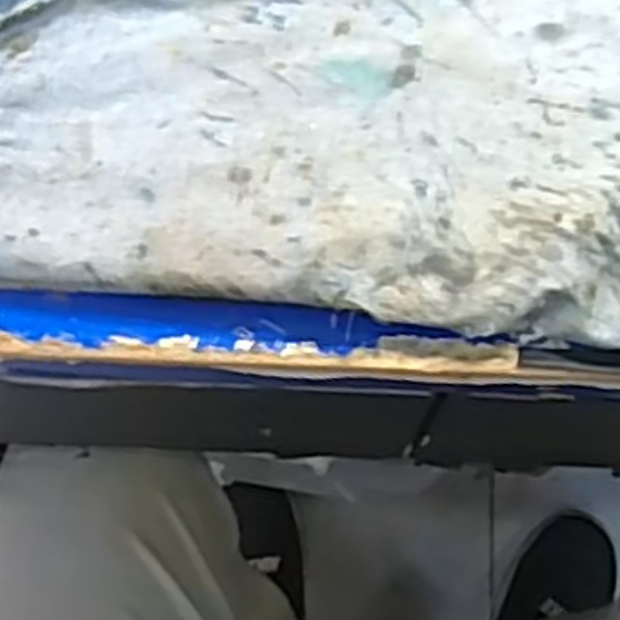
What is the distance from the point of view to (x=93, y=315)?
0.330 meters

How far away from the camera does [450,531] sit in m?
1.080

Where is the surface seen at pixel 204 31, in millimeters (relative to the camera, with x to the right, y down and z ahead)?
(-36, -96, 345)

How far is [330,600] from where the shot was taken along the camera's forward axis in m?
1.071

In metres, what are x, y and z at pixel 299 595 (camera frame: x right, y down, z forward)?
(-0.011, 0.279, 1.027)

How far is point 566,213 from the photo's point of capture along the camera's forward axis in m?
0.315

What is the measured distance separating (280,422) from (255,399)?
18 millimetres

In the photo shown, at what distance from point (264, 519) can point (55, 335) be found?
28.74 inches

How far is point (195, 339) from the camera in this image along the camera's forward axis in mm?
326

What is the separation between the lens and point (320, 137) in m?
0.333

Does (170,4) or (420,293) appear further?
(170,4)

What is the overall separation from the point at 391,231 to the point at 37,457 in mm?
358

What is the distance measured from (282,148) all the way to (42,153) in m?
0.079

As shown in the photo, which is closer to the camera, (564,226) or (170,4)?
(564,226)

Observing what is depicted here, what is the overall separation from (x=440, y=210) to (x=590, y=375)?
69mm

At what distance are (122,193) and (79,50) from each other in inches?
2.22

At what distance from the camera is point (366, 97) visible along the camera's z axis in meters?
0.336

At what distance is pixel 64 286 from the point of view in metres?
0.321

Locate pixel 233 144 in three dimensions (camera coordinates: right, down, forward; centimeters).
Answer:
(-2.5, -5.5, 33.3)

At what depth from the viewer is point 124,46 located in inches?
13.50
